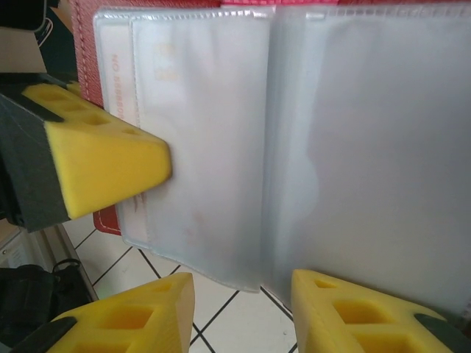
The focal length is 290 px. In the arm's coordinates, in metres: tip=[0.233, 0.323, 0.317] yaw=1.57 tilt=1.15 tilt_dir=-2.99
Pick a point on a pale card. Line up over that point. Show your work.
Pale card: pixel (118, 81)
Spot straight below the gripper: (257, 301)
Offset right in the image ≈ -0.029 m
Offset up in the image ≈ 0.062 m
Image right, in the arm's axes = (cos(yaw), sin(yaw)) = (cos(1.57), sin(1.57)) = (0.001, 1.000)
Image up, in the arm's axes = (-sin(yaw), cos(yaw)) = (-1.000, 0.001)
Move = offset right × image right + offset up × image up = -0.029 × (0.001, 1.000) + 0.062 × (-1.000, 0.001) = (-0.062, -0.029) m
Target = tip + move = (0.233, 0.323) + (-0.062, -0.029) = (0.171, 0.294) m
Distance to move = √((-0.062)² + (-0.029)²) = 0.068 m
Lined up before the move (within 0.02 m)? 0.068 ≥ 0.02, so no
